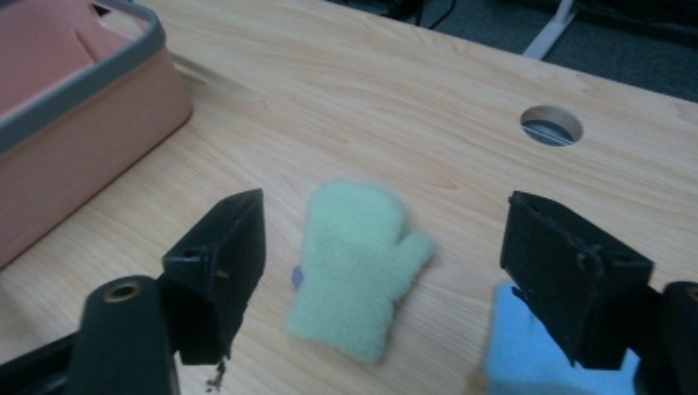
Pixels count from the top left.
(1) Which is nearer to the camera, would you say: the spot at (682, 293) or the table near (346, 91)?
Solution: Should be the spot at (682, 293).
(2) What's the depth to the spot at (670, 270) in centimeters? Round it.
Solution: The spot at (670, 270) sits about 23 centimeters away.
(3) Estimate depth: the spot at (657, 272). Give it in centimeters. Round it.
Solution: 23 centimeters or so.
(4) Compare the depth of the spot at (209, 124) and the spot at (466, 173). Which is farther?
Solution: The spot at (209, 124) is the more distant one.
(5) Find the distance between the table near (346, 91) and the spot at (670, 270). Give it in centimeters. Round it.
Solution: It's about 28 centimeters.
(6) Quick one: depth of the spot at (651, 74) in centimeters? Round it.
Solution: The camera is 127 centimeters from the spot at (651, 74).
